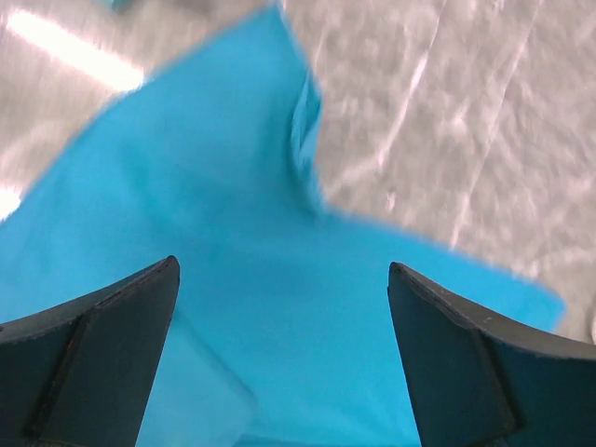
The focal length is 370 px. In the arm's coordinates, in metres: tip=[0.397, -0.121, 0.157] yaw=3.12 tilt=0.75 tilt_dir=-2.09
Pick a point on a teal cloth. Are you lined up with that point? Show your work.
Teal cloth: at (196, 169)
Going straight down, the gripper lands at: (215, 209)
Error right in the picture ≈ -0.013 m
Error up in the picture ≈ 0.030 m
Picture right, in the arm's axes = (cos(yaw), sin(yaw)) = (cos(3.12), sin(3.12)) = (-1.000, 0.022)
Picture up, in the arm's axes = (-sin(yaw), cos(yaw)) = (-0.022, -1.000)
Move = error right × picture right + error up × picture up = -0.013 × (-1.000, 0.022) + 0.030 × (-0.022, -1.000) = (0.012, -0.030) m
Goal = tip + move = (0.397, -0.121) + (0.012, -0.030) = (0.409, -0.151) m
Length of the move = √(0.012² + (-0.030)²) = 0.032 m
Lined up (within 0.02 m)? 0.032 ≥ 0.02, so no
